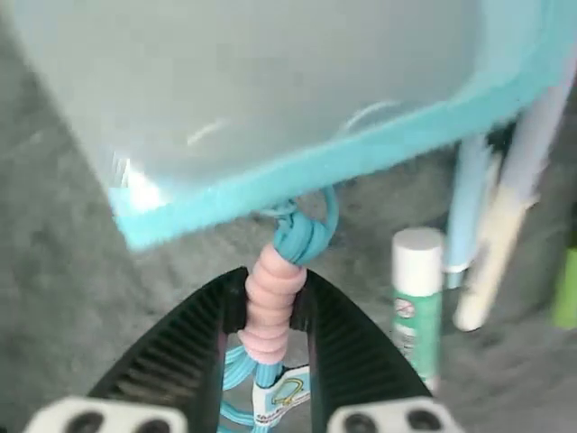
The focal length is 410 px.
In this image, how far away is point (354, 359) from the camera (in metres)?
0.094

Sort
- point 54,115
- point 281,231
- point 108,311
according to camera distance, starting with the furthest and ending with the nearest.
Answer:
point 108,311 > point 54,115 > point 281,231

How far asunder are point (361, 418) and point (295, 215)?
5.9 cm

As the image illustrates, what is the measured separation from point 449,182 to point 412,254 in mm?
32

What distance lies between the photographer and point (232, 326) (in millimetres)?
119

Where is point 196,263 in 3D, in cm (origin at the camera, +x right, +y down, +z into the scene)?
(-4.5, 2.1, 18.3)

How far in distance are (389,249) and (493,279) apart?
0.150 feet

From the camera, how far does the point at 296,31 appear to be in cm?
13.5

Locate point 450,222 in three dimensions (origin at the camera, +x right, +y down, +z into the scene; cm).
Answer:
(6.2, 0.2, 16.4)

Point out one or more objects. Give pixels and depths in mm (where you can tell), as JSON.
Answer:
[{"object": "blue pen", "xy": [469, 202], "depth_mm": 158}, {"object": "blue cord", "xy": [301, 232]}, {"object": "pale pen", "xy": [505, 244], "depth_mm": 165}, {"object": "green-and-white glue stick", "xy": [416, 298], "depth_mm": 170}]

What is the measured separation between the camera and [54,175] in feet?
0.536

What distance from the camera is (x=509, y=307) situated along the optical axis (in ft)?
0.621

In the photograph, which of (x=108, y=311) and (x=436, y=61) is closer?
(x=436, y=61)

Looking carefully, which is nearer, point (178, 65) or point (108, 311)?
point (178, 65)

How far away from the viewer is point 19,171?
6.41 inches

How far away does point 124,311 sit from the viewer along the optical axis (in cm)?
19.7

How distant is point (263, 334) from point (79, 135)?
0.335ft

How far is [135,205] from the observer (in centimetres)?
16.8
